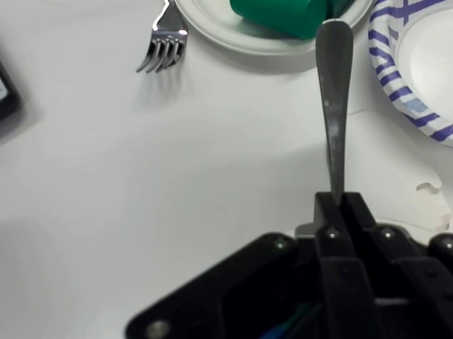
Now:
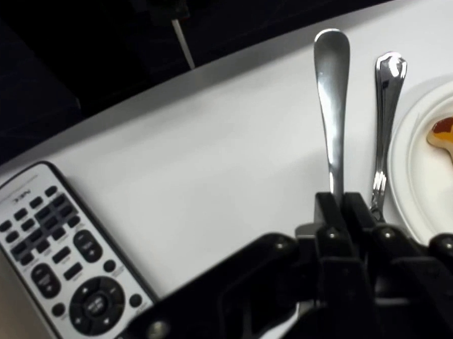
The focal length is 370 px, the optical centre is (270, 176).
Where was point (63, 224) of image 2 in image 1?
out of view
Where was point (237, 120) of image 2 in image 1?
out of view
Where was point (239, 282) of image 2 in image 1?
on the gripper
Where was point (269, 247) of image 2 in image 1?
on the gripper
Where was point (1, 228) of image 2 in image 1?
out of view
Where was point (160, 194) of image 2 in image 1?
out of view
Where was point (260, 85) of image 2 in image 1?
out of view
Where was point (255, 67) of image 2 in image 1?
out of view
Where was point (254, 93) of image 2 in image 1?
out of view
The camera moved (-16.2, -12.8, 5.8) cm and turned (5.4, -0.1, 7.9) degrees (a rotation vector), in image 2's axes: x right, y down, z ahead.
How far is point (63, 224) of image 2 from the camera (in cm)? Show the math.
Same point in image 1: out of view, so can't triangulate
Depth ≈ 21.7 cm
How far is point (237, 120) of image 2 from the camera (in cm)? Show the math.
Same point in image 1: out of view, so can't triangulate
Depth ≈ 26.3 cm
